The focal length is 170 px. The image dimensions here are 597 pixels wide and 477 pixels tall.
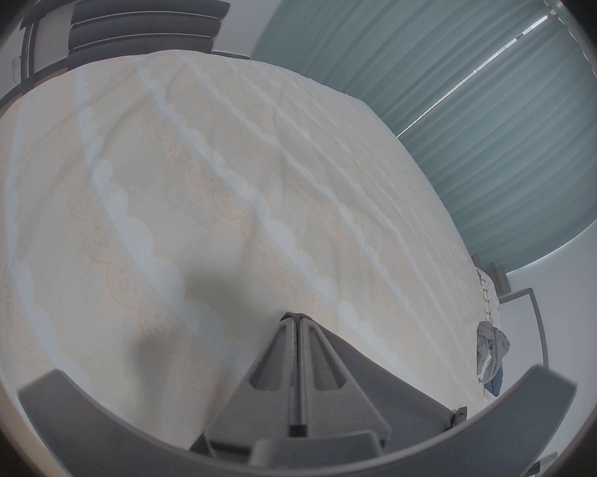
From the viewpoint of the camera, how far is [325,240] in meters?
0.151

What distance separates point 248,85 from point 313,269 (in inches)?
11.25

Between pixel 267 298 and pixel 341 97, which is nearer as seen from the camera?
pixel 267 298

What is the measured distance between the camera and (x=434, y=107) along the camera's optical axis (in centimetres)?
83.0

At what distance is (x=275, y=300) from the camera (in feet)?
0.349

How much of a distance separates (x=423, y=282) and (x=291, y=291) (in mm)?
245

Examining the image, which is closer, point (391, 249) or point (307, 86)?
point (391, 249)

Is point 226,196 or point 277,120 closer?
point 226,196

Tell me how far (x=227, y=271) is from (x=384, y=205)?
0.826ft

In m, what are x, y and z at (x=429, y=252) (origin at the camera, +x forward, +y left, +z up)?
(0.315, -0.278, -0.030)

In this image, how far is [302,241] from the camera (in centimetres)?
13.7

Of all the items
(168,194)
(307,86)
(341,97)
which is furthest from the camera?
(341,97)

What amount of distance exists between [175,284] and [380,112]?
1.544m

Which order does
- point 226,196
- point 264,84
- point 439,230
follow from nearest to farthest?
point 226,196, point 264,84, point 439,230

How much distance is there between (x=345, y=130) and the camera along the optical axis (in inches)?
13.01

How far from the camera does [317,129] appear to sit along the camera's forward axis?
9.97 inches

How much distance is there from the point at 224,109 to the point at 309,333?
0.731 ft

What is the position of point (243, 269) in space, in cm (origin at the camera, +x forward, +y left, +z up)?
(10.2, 3.4, -1.9)

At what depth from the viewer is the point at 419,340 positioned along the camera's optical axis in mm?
181

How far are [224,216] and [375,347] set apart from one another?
6.65 inches

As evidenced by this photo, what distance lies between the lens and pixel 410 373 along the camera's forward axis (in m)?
0.147

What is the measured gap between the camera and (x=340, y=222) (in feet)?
0.567

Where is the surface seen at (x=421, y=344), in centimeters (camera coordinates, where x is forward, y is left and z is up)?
(18.0, -16.4, -14.2)
